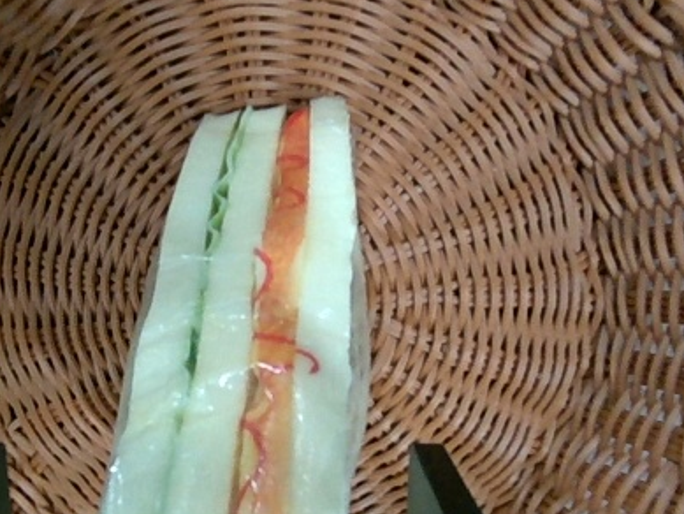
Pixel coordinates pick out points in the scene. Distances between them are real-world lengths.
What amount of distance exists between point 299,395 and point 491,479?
119 mm

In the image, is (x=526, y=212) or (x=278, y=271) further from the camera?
(x=526, y=212)

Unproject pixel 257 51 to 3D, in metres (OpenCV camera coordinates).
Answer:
(-0.027, -0.066, 0.215)

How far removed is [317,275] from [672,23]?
11.7 centimetres

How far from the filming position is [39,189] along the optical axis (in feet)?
0.71

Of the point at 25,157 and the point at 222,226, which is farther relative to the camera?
the point at 25,157

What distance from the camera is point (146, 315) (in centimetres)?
16.5

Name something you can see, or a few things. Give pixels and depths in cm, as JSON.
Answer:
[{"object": "basket", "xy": [542, 155], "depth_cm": 23.0}, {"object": "sandwich", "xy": [252, 384], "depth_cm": 15.0}]

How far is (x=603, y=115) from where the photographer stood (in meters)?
0.21

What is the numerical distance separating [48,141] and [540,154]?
163mm

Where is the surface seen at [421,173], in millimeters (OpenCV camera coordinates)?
(25, -27, 224)

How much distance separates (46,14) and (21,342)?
0.11 meters

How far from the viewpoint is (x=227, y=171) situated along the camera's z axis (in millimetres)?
190

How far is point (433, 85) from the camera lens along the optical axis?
22.2 cm

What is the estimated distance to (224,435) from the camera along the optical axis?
0.467ft

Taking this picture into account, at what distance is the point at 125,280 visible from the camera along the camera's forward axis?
0.737ft

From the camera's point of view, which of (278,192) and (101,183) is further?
(101,183)

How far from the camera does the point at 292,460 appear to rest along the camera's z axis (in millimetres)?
142
